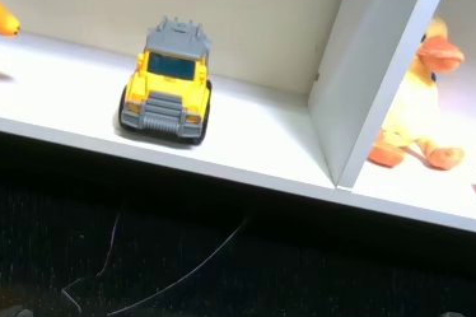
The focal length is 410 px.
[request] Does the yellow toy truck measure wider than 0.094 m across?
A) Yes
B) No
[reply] B)
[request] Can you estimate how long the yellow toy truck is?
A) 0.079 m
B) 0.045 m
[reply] A)
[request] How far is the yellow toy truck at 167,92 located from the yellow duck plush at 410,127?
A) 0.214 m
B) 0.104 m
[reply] A)
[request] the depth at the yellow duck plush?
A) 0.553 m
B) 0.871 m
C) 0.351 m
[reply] C)
